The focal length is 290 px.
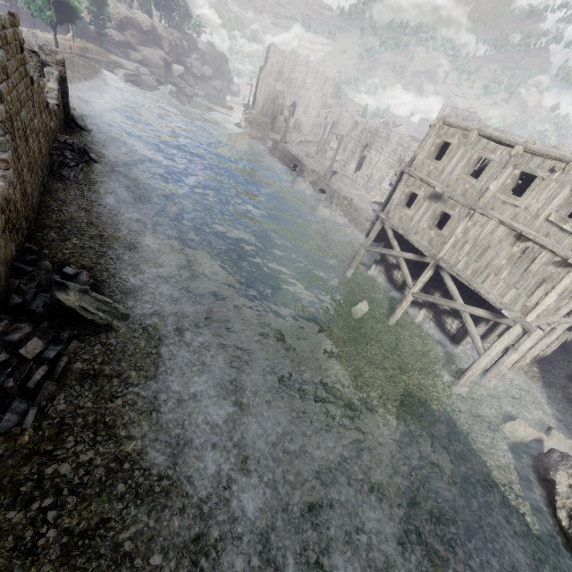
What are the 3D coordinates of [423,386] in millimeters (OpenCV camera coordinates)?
(6468, 4741, 13484)

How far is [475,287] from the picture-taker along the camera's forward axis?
13.1m

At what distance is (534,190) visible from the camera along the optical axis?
449 inches

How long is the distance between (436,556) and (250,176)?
106 ft

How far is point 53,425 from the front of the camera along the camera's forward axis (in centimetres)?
697

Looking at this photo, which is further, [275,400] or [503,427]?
[503,427]

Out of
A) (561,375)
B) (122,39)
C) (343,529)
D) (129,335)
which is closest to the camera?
(343,529)

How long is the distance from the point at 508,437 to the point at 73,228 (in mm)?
21715

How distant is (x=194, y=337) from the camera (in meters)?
11.4

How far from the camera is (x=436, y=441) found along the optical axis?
11.3 metres

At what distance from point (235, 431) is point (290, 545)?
3.16m

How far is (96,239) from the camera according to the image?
45.3 ft

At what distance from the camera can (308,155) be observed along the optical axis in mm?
43188

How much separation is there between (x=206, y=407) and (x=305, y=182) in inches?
1186

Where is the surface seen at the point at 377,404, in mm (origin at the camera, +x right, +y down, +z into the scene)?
(3809, 4923, 11891)

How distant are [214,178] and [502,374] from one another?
27457mm

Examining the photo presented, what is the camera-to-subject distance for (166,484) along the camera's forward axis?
709 centimetres

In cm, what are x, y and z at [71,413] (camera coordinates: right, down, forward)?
(-552, 329, 738)

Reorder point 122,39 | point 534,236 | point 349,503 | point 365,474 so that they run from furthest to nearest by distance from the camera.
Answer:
point 122,39, point 534,236, point 365,474, point 349,503

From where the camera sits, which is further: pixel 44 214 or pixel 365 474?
pixel 44 214

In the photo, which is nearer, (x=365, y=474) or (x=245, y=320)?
(x=365, y=474)

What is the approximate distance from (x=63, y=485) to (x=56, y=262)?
8.55 meters

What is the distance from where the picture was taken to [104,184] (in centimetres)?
1873
